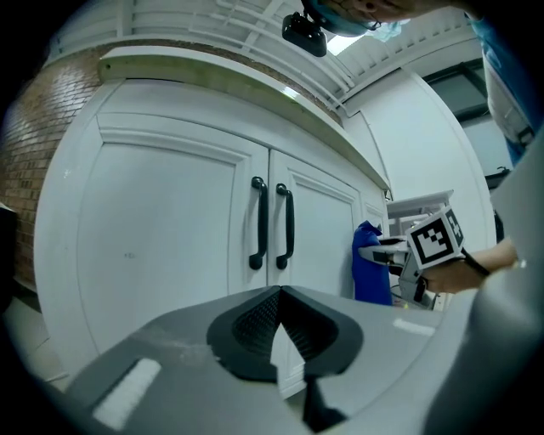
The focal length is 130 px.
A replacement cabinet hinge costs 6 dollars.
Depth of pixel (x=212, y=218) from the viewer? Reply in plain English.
It's about 0.14 m away.
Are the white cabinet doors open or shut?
Shut
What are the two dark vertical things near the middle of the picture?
Door handles
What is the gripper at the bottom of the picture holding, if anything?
The gripper at the bottom isn't holding anything.
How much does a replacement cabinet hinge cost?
A replacement cabinet hinge costs 6 dollars.
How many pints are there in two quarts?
Four pints
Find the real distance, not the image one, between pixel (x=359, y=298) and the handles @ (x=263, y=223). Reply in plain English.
I get 0.27 m.
